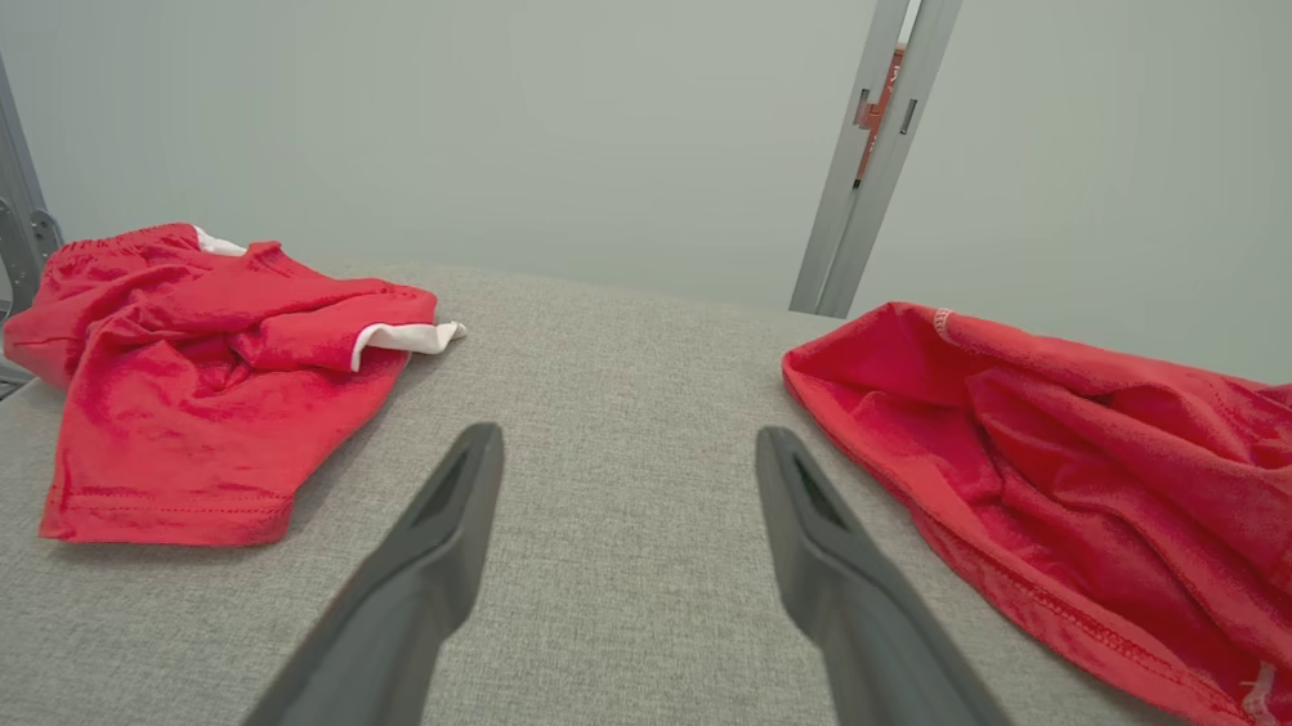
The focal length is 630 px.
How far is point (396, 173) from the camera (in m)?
0.74
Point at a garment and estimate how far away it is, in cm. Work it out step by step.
Position in the image: (1139, 501)
Edge pixels: (1026, 630), (1170, 364)
Size in pixels = √((1170 − 1026)² + (630 − 364)²) = 302 px
Physical size ≈ 11.8 cm
Distance from the camera = focal length × physical size / size in pixels = 630 × 11.8 / 302 = 24.6 cm
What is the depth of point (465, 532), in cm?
8.6
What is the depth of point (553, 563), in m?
0.24
